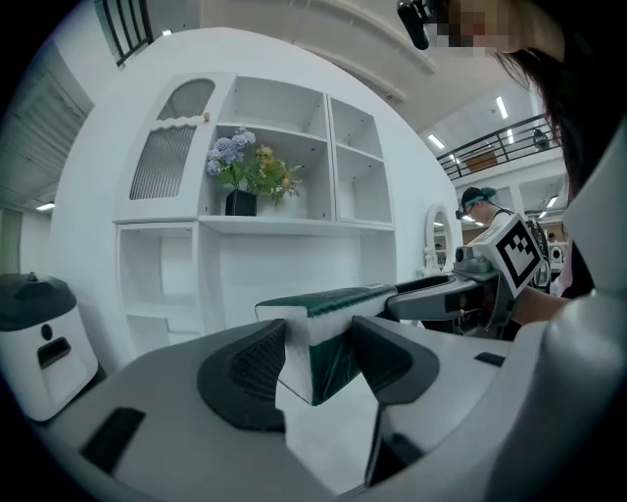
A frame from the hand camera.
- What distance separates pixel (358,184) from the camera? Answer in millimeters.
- Approx. 749 millimeters
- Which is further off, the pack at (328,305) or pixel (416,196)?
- Pixel (416,196)
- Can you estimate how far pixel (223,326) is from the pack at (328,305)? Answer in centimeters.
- Approx. 62.2 centimeters
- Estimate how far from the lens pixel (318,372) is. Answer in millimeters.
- Approx. 83 millimeters
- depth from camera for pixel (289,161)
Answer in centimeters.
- Approx. 58.0 centimeters
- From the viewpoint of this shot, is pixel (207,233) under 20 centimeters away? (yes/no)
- No
